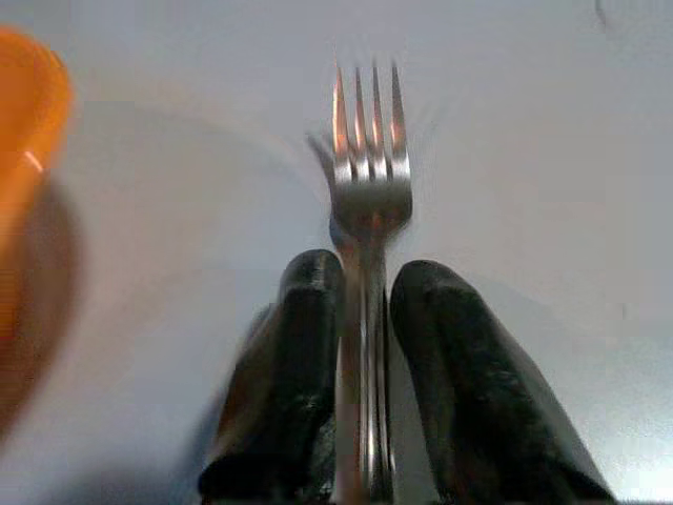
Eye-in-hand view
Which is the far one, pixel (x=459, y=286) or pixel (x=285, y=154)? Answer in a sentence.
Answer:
For pixel (x=459, y=286) versus pixel (x=285, y=154), the deeper object is pixel (x=285, y=154).
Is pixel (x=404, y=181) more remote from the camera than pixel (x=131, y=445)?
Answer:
Yes.
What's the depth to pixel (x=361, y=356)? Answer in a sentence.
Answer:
The photo places pixel (x=361, y=356) at a depth of 3.8 inches.
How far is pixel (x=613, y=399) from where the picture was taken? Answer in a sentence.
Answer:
Pixel (x=613, y=399) appears at a camera distance of 3.7 inches.
